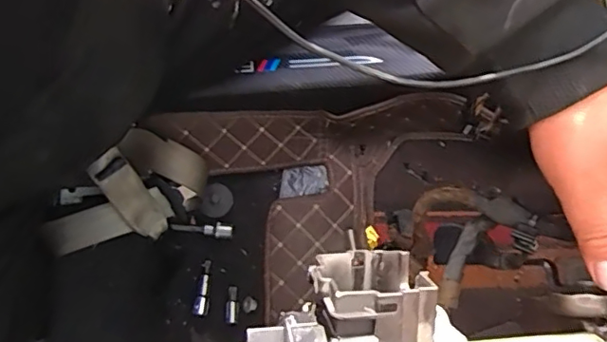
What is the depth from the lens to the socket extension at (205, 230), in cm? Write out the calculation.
Edge pixels: (169, 224), (233, 232)
Physical span across the view ≈ 8.6 cm
Span in the image = √((233 - 169)² + (232 - 224)²) = 64 px
Focal length ≈ 560 px
Distance = focal length × physical span / span in the image = 560 × 8.6 / 64 = 75.2 cm
